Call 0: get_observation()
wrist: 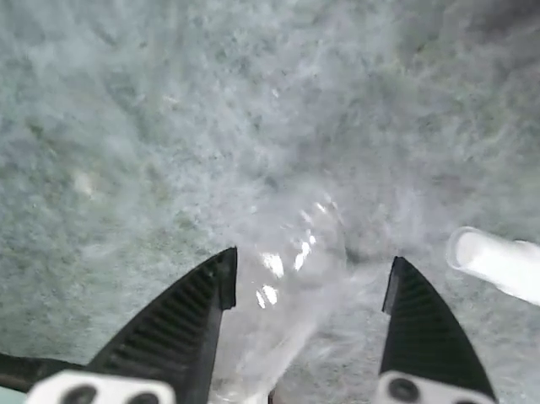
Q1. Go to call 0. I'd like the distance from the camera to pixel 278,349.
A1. It's roughly 0.201 metres from the lens.

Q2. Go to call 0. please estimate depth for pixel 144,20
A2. Roughly 0.107 metres from the viewpoint.

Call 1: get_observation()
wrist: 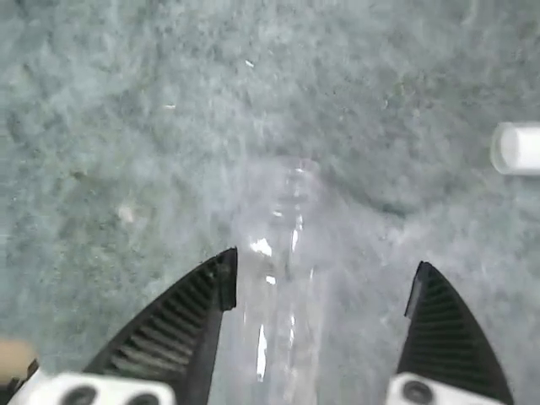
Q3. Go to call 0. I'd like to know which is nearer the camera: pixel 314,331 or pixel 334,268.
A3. It's pixel 334,268.

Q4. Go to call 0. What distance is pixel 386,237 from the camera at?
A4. Maybe 0.156 metres.

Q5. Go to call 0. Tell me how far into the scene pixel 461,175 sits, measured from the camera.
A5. 0.137 metres from the camera.

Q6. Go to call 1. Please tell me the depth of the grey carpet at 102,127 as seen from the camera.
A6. Somewhere near 0.143 metres.

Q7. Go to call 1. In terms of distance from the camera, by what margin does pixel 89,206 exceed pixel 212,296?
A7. By about 0.048 metres.

